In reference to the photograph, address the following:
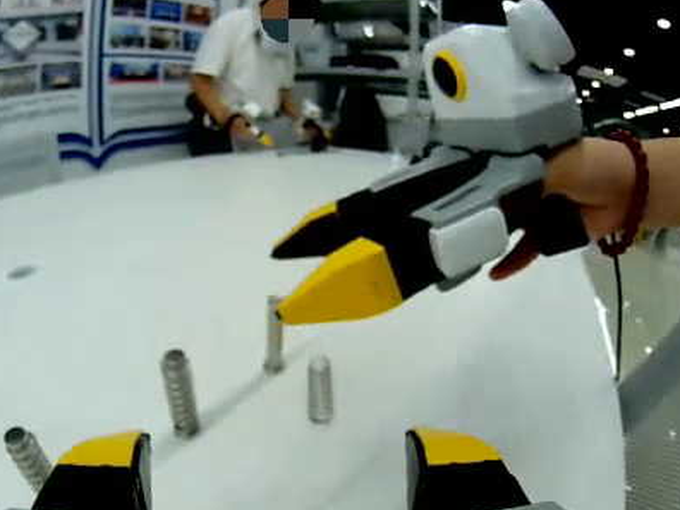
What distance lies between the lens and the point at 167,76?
2.092 meters

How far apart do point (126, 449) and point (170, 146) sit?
104.08 inches

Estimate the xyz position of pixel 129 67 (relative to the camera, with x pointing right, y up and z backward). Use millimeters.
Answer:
(-1278, 1224, -1815)

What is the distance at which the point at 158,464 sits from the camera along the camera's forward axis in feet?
0.509

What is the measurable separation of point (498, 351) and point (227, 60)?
1423 millimetres

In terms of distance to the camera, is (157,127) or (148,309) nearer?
(148,309)

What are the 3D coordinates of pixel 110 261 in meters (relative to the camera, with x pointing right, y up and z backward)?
(-0.269, -0.007, -0.370)

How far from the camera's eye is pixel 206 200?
2.171 ft

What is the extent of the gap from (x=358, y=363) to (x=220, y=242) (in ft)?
0.914

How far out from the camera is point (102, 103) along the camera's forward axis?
5.688ft

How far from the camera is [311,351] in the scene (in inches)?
10.77

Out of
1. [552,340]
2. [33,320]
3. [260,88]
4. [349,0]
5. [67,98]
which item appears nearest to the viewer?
[33,320]

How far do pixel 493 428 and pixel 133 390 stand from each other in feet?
0.800

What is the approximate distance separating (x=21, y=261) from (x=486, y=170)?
1.659 ft

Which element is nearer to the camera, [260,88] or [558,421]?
[558,421]

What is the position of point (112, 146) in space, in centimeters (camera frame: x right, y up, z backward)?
(-140.5, 70.7, -190.3)

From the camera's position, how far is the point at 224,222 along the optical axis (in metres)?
0.542

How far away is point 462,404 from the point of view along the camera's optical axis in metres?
0.232

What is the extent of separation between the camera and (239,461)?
17.1 centimetres

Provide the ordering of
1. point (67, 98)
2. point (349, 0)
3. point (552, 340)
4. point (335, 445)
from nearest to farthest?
point (335, 445) → point (552, 340) → point (67, 98) → point (349, 0)

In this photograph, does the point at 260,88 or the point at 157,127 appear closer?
the point at 260,88

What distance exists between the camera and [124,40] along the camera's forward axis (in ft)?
5.580

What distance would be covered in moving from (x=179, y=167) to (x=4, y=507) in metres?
1.044
